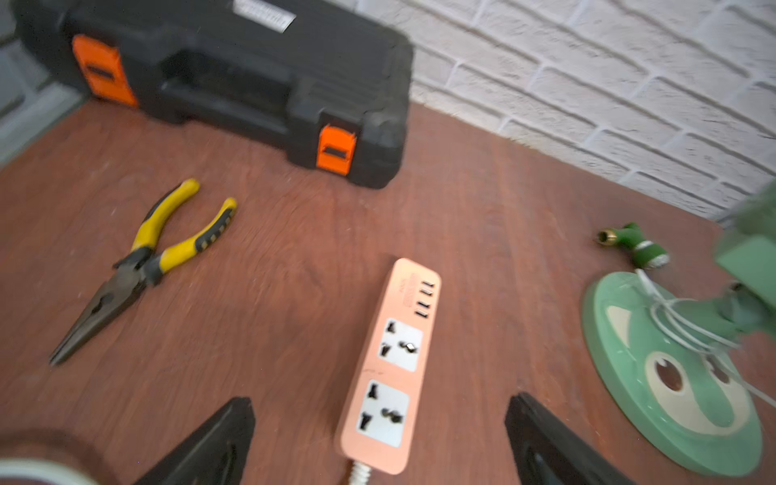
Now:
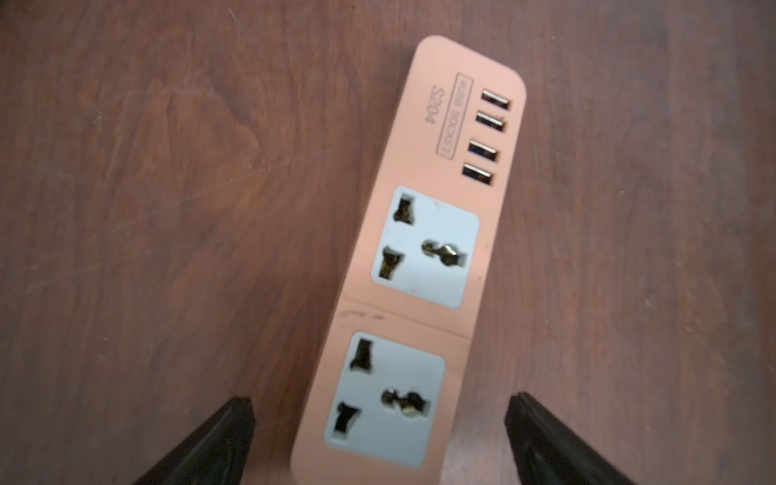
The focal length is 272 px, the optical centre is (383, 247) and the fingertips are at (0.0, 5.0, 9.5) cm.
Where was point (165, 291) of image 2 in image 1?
[274, 362]
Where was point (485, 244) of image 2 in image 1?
[426, 344]
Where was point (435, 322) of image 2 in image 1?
[405, 378]
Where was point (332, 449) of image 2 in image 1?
[360, 434]
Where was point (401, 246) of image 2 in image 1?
[390, 343]
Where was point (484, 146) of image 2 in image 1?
[423, 302]
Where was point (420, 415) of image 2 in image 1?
[399, 423]
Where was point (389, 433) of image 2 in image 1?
[385, 430]
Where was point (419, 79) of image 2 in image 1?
[396, 275]
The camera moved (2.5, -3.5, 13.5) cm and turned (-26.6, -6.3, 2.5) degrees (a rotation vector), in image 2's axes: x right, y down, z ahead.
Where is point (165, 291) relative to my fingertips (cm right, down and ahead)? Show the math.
In image 1: (274, 362)
Lens distortion: small
Without the rotation = (274, 362) rotated by (26.6, 6.3, -2.5) degrees = (317, 231)
Disparity in x = 317 - 165 = 152 px
Pixels from centre = 317 - 383 = -66 px
Depth = (focal length × move right - pixels from centre × move ahead) / disparity = (272 × 2.5 - (-66) × 13.5) / 152 = (680 - (-891)) / 152 = 1571 / 152 = 10.3 cm
Right of the camera ≈ -8.2 cm
Down from the camera ≈ 1.5 cm
Offset = (right, down, depth) - fingertips = (-8.2, 1.5, 10.3) - (0.0, 5.0, 9.5) = (-8.2, -3.5, 0.8) cm
Is that point where the fingertips would close? no
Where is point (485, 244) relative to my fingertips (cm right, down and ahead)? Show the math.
In image 1: (426, 344)
Lens distortion: small, but non-square pixels can throw off triangulation
Depth ≈ 10.2 cm
Right of the camera = (x - centre x) × depth / focal length = (485 - 383) × 10.2 / 272 = 3.8 cm
Down from the camera = (y - centre y) × depth / focal length = (244 - 247) × 10.2 / 272 = -0.1 cm
Offset = (right, down, depth) - fingertips = (3.8, -0.1, 10.2) - (0.0, 5.0, 9.5) = (3.8, -5.1, 0.7) cm
Is that point where the fingertips would close? no
